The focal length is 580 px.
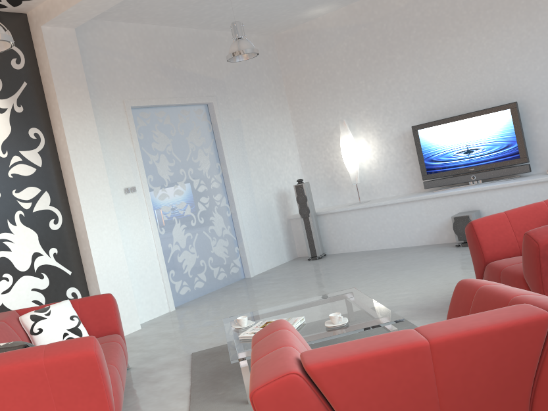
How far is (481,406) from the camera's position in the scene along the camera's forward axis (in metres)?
1.88

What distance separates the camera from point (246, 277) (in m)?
8.12

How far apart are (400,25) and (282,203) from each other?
10.0ft

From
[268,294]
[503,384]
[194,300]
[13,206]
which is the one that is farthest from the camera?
[194,300]

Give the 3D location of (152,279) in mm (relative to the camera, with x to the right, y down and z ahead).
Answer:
(-1413, 862, 6749)

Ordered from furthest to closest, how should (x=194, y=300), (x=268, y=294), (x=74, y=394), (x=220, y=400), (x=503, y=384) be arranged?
1. (x=194, y=300)
2. (x=268, y=294)
3. (x=220, y=400)
4. (x=74, y=394)
5. (x=503, y=384)

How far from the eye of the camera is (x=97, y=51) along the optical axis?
6.55m

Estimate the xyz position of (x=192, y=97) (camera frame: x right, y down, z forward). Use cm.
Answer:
(-108, -143, 764)

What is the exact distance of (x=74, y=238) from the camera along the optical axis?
6.02 meters

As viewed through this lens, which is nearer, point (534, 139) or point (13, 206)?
point (13, 206)

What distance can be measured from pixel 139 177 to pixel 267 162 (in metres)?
2.45

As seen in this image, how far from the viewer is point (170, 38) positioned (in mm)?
7486

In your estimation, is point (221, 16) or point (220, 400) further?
point (221, 16)

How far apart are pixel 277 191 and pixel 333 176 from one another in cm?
94

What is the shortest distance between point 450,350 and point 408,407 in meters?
0.23

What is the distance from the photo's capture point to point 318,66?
891 centimetres

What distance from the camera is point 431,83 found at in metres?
7.91

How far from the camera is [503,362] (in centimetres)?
185

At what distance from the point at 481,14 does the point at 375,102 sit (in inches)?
72.0

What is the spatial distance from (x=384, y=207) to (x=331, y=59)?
2430 mm

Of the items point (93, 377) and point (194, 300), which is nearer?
point (93, 377)

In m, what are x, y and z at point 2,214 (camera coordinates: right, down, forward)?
(-2.58, 0.09, 5.45)

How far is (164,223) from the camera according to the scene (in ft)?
23.3
